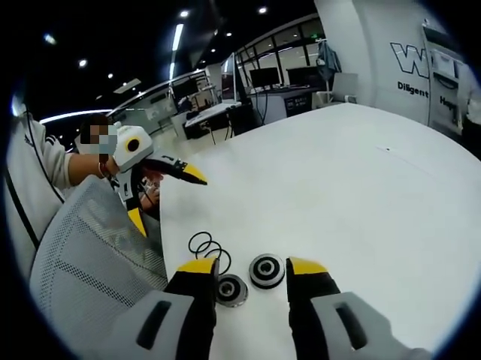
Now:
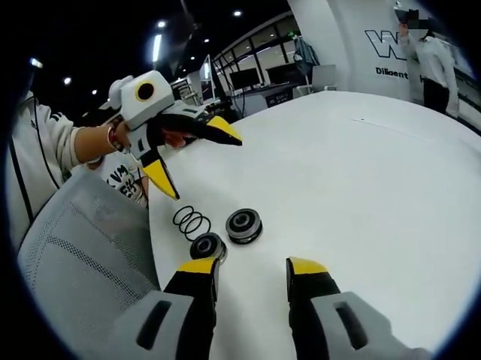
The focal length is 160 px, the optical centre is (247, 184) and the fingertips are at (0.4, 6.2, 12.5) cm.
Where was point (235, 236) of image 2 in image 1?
[258, 281]
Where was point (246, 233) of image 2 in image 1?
[269, 281]
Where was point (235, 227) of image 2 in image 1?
[259, 274]
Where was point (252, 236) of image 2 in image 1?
[275, 284]
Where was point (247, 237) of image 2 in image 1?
[270, 283]
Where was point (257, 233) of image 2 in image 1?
[279, 280]
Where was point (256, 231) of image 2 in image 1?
[280, 279]
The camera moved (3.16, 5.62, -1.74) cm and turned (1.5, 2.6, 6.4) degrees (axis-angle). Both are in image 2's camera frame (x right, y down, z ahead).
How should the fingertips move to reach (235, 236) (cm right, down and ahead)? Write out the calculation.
In image 1: (258, 281)
Lens distortion: too large to triangulate
Depth: about 17.0 cm
Right of the camera: about -1.3 cm
Down from the camera: about 5.8 cm
Offset = (right, down, depth) - fingertips = (-1.3, 5.8, 17.0) - (0.4, 6.2, 12.5) = (-1.7, -0.4, 4.5) cm
Is that point where the fingertips would close? no
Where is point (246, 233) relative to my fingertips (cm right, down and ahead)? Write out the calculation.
In image 1: (269, 281)
Lens distortion: too large to triangulate
Depth: about 16.7 cm
Right of the camera: about -0.1 cm
Down from the camera: about 5.4 cm
Offset = (right, down, depth) - fingertips = (-0.1, 5.4, 16.7) - (0.4, 6.2, 12.5) = (-0.5, -0.8, 4.2) cm
Is that point where the fingertips would close? no
